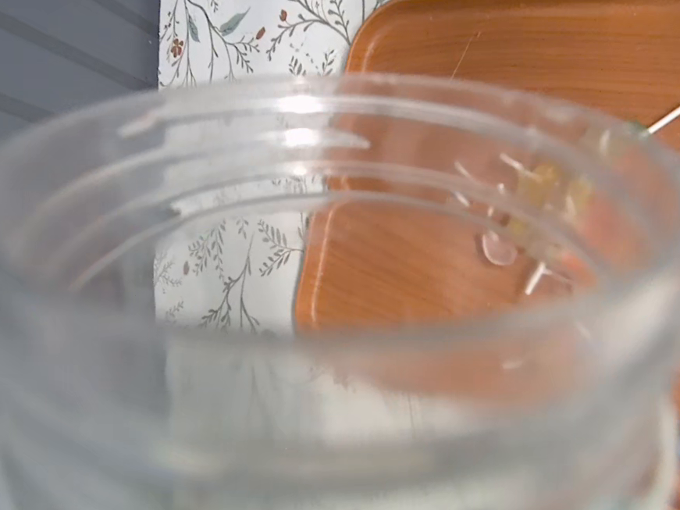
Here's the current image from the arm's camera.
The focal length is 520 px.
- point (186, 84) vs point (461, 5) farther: point (186, 84)
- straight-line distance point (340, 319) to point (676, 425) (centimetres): 18.6
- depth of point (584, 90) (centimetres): 27.6
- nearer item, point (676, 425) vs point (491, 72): point (676, 425)
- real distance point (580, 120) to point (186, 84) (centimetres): 32.1
